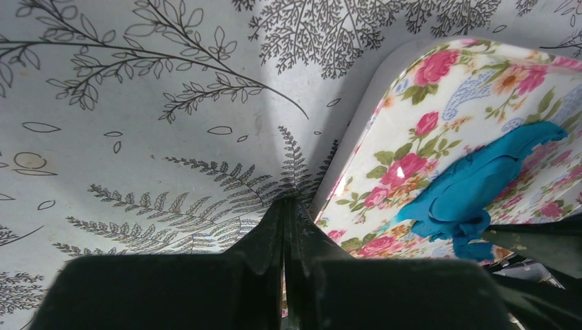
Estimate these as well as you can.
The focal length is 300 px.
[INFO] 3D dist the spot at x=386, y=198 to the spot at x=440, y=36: 9cm.
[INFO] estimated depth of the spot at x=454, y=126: 14cm.
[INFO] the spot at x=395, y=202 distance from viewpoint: 18cm.
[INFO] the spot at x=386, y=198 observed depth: 17cm.
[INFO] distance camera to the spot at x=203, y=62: 9cm.
